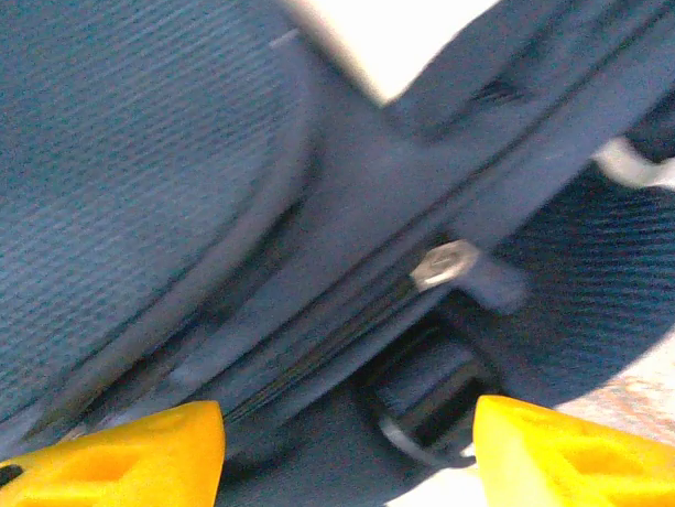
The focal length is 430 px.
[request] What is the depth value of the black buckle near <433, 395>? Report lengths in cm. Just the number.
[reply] 11.8
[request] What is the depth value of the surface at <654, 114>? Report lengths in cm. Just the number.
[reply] 12.7
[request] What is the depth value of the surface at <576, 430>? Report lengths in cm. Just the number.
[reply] 7.2
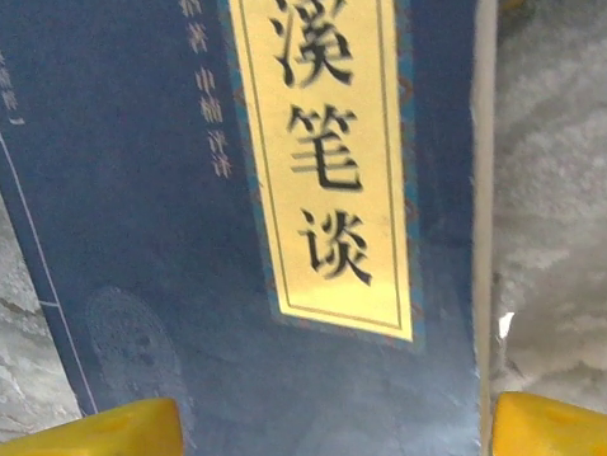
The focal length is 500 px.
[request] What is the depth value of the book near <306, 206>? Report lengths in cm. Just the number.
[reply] 10.3
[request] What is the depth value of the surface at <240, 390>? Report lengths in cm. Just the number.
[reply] 13.6
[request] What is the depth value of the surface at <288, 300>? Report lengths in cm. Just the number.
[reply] 11.5
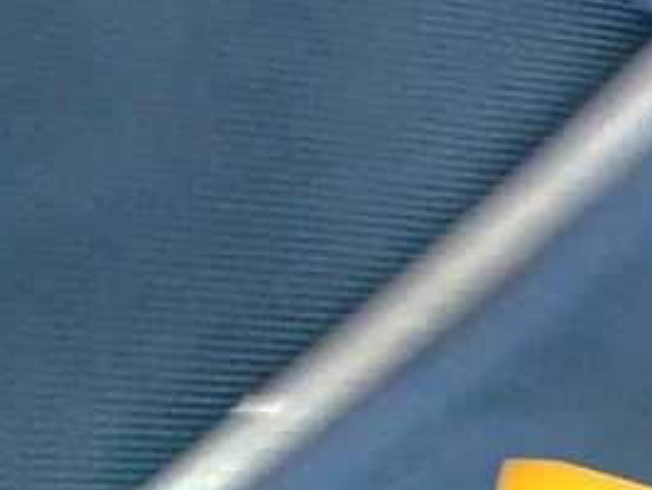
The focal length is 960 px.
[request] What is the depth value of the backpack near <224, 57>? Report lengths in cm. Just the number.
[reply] 19.7
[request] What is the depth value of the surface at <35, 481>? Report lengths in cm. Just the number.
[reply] 18.2
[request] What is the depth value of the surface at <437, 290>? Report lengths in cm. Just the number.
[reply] 20.6
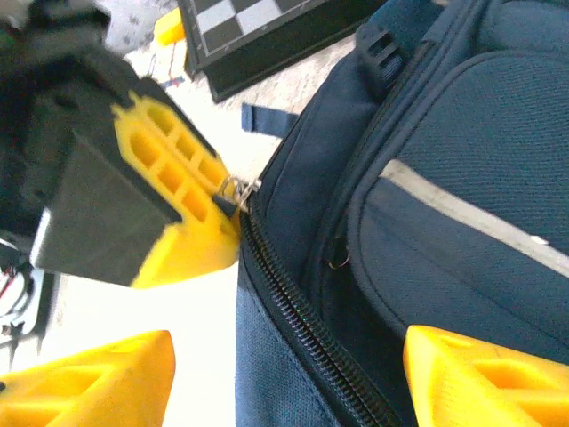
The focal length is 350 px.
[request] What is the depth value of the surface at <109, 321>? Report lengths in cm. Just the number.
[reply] 27.9
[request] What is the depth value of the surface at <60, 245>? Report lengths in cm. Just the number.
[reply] 10.2
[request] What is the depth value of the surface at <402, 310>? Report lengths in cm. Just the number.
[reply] 14.0
